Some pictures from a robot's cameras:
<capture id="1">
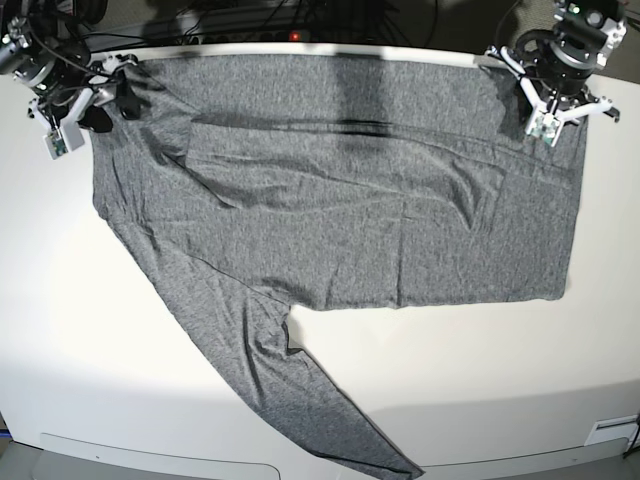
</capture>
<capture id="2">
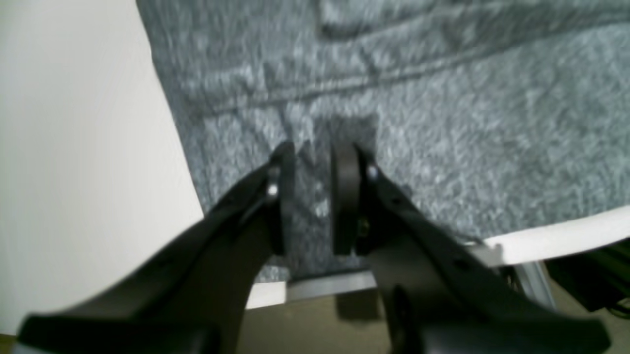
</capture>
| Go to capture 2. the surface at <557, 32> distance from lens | 12.2 centimetres. |
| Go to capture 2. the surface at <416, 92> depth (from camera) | 14.5 centimetres. |
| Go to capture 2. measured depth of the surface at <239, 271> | 8.2 centimetres. |
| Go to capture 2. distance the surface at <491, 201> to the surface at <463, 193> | 1.4 centimetres. |
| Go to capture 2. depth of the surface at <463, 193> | 14.0 centimetres. |
